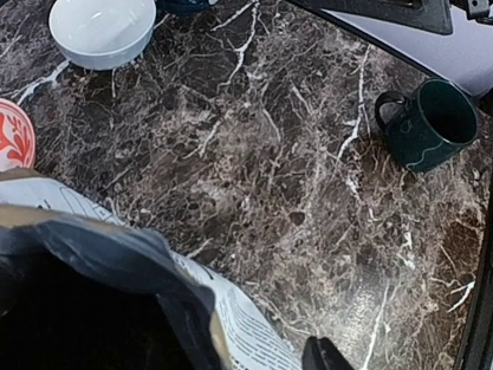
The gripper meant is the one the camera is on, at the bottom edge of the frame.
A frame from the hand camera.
**Tell me the sideways distance I'd have to cover to line up with the plain white bowl located at (103, 17).**
left 150 mm

**how far ahead along the gripper direction is the plain white bowl located at (103, 17)**
408 mm

**wrist view, fingers at the plain white bowl located at (103, 17), up or down?**
up

